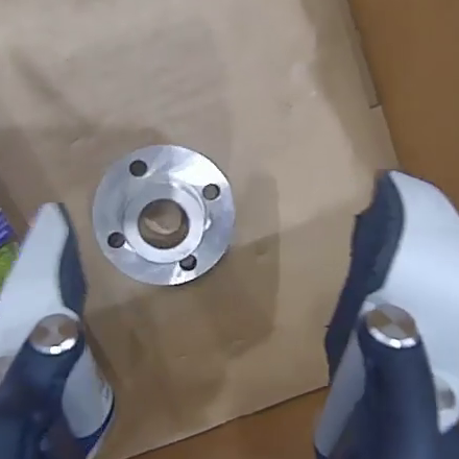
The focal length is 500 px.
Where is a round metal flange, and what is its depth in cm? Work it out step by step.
Location: (161, 202)
Edges: (92, 214), (234, 214)
Size in the image = 234 - 92 = 142 px
True size ≈ 5.6 cm
Depth = focal length * true size / size in the image = 500 * 5.6 / 142 = 19.7 cm
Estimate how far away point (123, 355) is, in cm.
21.1
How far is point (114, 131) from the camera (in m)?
0.191
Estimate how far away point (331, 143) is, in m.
0.196
